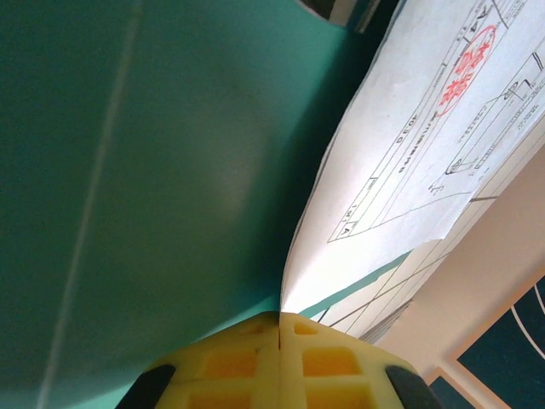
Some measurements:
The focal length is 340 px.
From the lens, the files at (409, 153) is about 107 mm away.
The estimated depth of the point at (516, 66) from the camera is 131 mm.
The distance from the camera to the red stamp at (467, 68) is 98 mm.
In this photo, of the point at (281, 213) and the point at (470, 391), the more distant one is the point at (470, 391).
Along the camera's viewing axis, the point at (272, 136) is 65 mm out.
